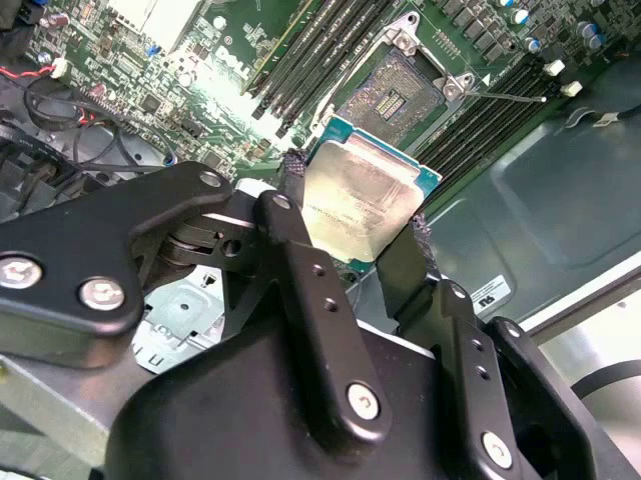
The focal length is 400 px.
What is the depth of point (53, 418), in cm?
5.8
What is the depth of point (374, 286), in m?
0.339
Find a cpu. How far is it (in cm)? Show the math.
Pixel: (360, 198)
Opposite edges: (306, 168), (403, 225)
Apparent size = sqrt((403 - 306)**2 + (225 - 168)**2) = 113 px
Real size ~ 4.2 cm
Distance from the camera = focal length * real size / apparent size = 400 * 4.2 / 113 = 14.9 cm
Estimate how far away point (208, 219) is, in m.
0.098
